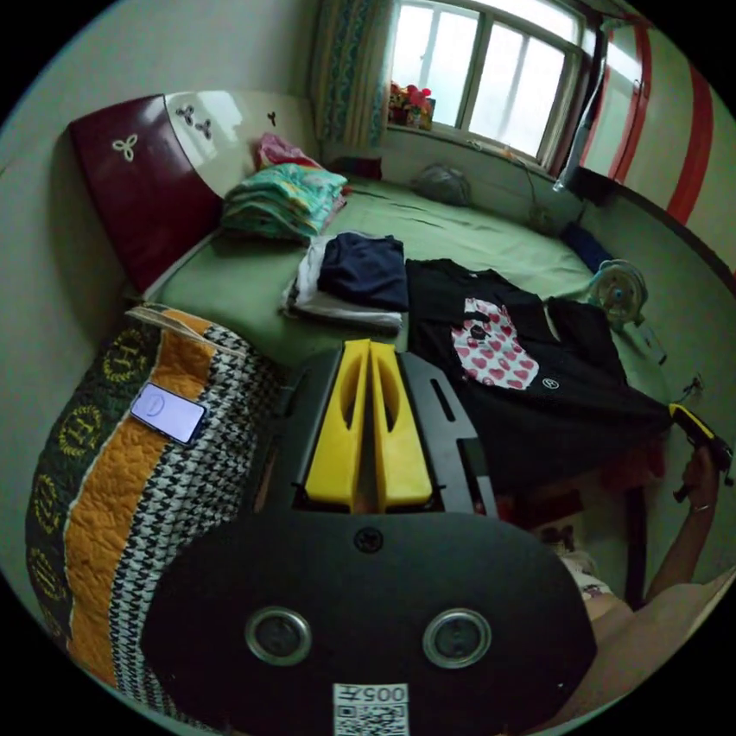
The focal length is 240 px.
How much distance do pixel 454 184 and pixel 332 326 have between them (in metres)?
1.888

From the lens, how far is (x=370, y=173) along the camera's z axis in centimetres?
180.9

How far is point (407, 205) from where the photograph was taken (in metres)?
1.493

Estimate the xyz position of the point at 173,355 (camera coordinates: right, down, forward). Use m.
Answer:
(-0.549, -0.029, 0.557)

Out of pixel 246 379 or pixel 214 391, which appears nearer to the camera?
pixel 214 391

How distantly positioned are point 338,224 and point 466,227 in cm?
89.6

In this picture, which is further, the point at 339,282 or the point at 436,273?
the point at 436,273

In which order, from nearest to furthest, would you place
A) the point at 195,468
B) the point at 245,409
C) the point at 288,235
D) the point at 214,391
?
the point at 195,468 < the point at 214,391 < the point at 245,409 < the point at 288,235

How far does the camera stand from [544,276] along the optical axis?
44.64 inches

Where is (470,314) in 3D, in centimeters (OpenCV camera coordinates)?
(37.0, -19.1, 82.0)

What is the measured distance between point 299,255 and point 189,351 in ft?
1.901

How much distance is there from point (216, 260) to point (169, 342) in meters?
0.449

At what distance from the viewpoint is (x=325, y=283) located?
67.2 cm

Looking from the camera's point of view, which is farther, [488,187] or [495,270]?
[488,187]

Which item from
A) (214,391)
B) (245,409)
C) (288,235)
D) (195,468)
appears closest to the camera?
(195,468)

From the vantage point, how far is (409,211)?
141.2cm

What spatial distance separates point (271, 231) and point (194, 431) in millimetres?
828

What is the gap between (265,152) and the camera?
97.6 cm

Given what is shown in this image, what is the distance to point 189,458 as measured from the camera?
1.452 feet

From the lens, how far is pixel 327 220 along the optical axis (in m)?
1.083

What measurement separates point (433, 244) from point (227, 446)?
1.239 m

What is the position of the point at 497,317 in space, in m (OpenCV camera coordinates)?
(0.484, -0.187, 0.824)

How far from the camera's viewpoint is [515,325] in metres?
0.830
